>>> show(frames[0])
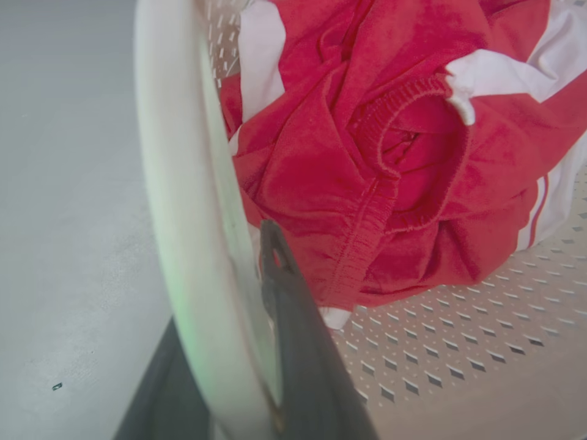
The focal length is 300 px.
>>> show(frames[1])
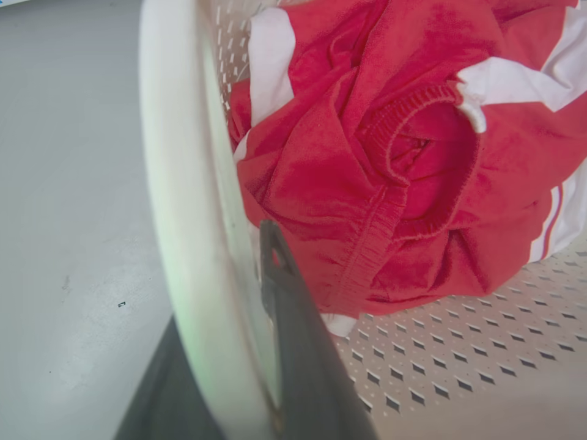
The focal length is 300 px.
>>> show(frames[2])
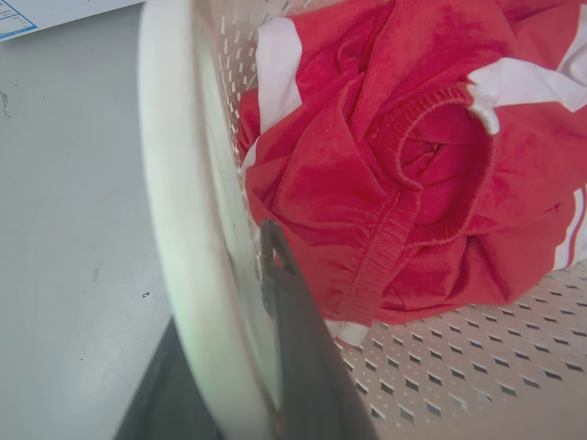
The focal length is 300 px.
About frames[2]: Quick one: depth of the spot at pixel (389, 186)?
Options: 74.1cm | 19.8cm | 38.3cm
19.8cm
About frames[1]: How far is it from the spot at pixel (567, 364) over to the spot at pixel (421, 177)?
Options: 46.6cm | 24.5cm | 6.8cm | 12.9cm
12.9cm
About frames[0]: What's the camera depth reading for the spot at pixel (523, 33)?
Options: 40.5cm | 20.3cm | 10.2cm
20.3cm
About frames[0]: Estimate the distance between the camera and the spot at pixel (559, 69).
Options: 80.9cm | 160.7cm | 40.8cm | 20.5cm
20.5cm
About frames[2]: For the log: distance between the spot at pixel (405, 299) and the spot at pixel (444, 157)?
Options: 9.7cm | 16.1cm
9.7cm
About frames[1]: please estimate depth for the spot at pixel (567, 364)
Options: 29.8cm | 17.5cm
17.5cm
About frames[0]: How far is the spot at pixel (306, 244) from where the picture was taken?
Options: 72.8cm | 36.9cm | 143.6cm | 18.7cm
18.7cm
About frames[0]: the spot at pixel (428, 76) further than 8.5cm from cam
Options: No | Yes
Yes
